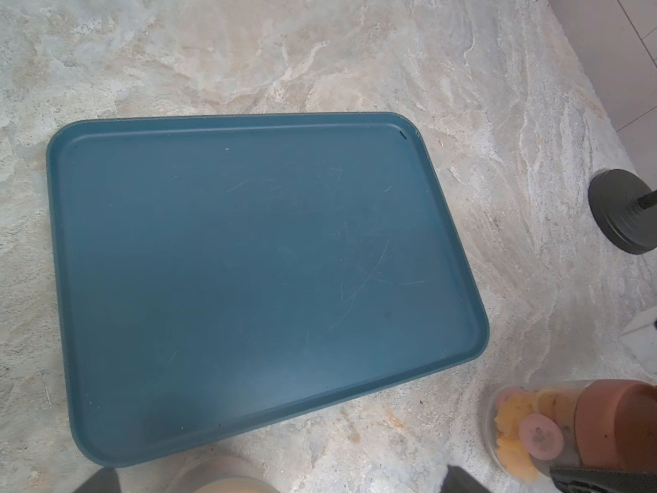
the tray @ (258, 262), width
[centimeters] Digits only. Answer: 27
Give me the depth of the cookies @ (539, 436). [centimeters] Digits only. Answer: 28
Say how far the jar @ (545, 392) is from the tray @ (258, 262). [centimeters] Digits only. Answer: 27
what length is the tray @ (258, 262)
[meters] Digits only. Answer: 0.38
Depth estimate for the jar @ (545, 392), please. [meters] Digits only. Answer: 0.28
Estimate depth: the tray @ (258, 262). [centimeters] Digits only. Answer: 30
